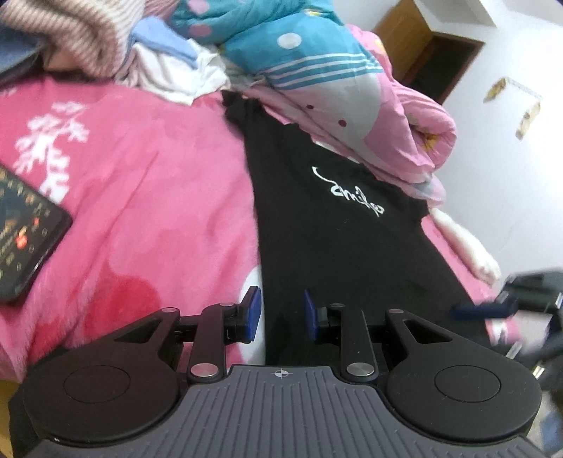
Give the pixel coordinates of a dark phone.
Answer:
(24, 243)

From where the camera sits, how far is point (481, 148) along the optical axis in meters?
1.379

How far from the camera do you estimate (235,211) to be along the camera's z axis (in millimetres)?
218

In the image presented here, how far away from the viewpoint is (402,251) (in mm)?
378

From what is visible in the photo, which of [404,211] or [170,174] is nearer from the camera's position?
[170,174]

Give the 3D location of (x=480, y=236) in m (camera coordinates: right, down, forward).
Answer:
(1.224, 0.038, 1.297)

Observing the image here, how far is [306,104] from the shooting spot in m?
0.593

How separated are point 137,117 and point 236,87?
0.437 metres

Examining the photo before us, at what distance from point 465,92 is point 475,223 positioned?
1.143m

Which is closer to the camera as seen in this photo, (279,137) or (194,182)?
(194,182)

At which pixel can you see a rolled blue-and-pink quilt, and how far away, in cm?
[327, 84], 53.5 cm

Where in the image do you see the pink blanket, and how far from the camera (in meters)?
(148, 197), 0.170 meters

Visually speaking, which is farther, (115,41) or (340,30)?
(340,30)

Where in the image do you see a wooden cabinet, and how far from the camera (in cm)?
(433, 45), 194.2 cm

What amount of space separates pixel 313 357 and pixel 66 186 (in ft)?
0.664

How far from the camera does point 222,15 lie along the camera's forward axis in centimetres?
48.3

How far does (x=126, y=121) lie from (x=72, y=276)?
0.645 ft

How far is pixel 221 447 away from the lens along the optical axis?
36mm

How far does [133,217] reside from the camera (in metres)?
0.149

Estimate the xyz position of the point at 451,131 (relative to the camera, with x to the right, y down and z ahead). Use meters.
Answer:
(0.518, -0.306, 0.646)

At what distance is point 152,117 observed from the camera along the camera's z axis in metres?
0.261
